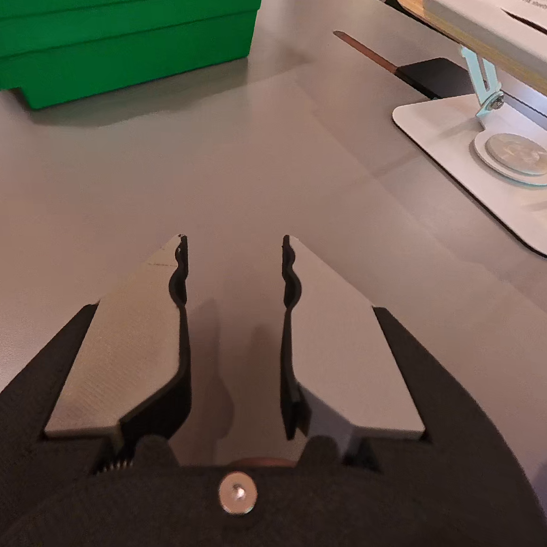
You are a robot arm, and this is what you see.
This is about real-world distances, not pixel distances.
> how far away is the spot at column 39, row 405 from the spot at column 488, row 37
325 mm.
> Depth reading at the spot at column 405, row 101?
408 mm.
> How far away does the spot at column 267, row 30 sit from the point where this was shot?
463 mm.
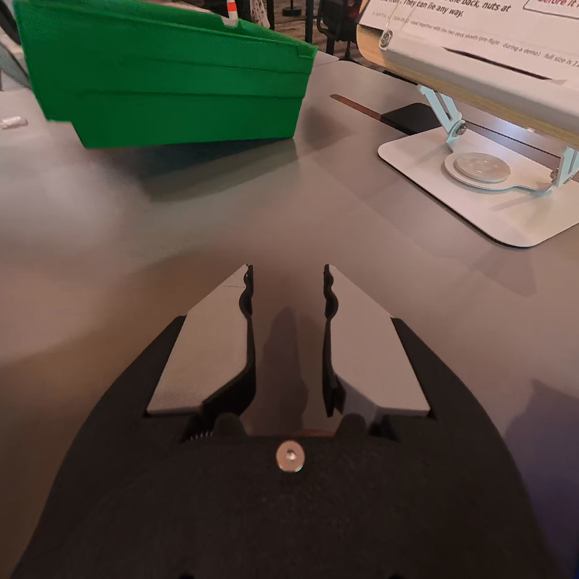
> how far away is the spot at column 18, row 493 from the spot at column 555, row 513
299 mm.
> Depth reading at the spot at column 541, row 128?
170 mm.
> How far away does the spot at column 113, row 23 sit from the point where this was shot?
196 mm.
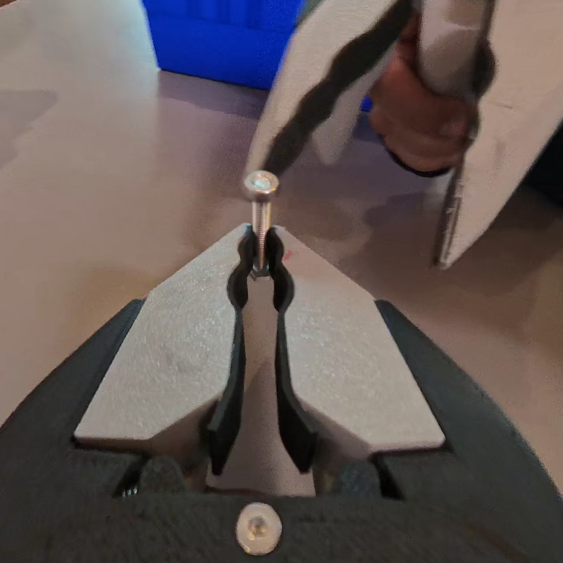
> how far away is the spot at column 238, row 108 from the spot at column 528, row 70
249 mm.
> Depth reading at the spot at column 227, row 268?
106 mm.
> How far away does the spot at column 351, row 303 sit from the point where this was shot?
96 mm.
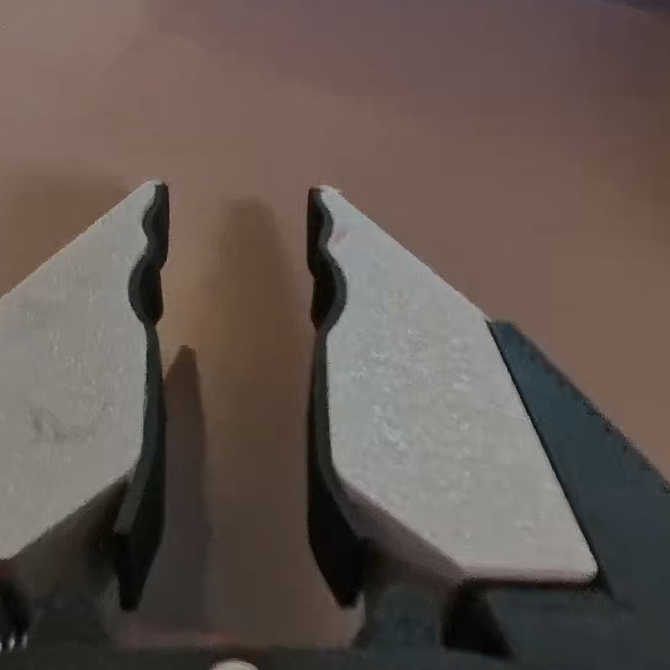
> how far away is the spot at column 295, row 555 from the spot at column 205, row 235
94 mm.
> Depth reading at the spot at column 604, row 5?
273 mm.
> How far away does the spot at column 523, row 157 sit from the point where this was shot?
231 mm.
